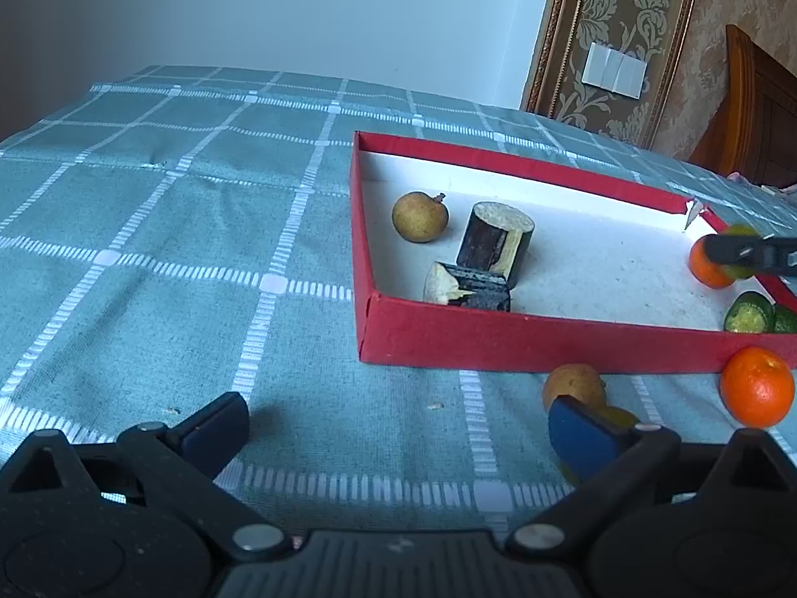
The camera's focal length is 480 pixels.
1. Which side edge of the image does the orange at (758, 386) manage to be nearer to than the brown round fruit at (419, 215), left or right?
right
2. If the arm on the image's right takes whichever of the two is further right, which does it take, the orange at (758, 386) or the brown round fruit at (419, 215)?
the orange
